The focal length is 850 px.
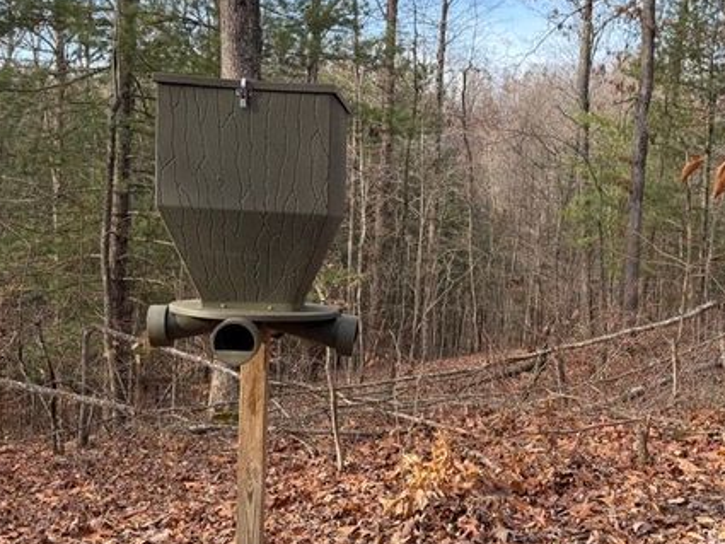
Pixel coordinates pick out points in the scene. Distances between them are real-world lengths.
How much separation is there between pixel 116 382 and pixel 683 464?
5.95 metres

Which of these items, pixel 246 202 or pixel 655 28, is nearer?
pixel 246 202

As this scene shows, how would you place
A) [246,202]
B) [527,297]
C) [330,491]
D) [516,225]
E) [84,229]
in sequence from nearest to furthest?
[246,202], [330,491], [84,229], [527,297], [516,225]

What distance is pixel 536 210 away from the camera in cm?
2510

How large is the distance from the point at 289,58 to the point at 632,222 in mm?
7376

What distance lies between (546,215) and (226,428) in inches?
708

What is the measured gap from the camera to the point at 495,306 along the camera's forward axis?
24.0 meters

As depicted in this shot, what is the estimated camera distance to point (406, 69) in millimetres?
16707

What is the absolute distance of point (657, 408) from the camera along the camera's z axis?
24.7ft

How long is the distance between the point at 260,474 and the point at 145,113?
678 cm

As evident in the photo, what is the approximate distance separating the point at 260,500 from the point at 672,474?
2980mm

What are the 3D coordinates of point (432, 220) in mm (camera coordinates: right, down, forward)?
(1739, -1237, 20888)

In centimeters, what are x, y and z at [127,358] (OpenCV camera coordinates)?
(-277, 105, 1059)

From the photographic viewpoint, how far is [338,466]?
6.84 m

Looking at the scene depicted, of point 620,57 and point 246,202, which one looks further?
point 620,57

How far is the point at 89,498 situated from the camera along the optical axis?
688 centimetres

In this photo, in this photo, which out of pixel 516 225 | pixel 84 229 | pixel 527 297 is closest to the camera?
pixel 84 229

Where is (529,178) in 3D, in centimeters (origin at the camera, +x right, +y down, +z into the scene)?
(511, -285, 2573)

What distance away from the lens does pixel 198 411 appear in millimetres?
8754

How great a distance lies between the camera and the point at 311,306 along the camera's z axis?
4.03 meters

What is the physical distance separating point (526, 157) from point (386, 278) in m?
7.09

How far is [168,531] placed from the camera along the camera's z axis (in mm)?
5842

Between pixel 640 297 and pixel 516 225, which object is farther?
pixel 516 225
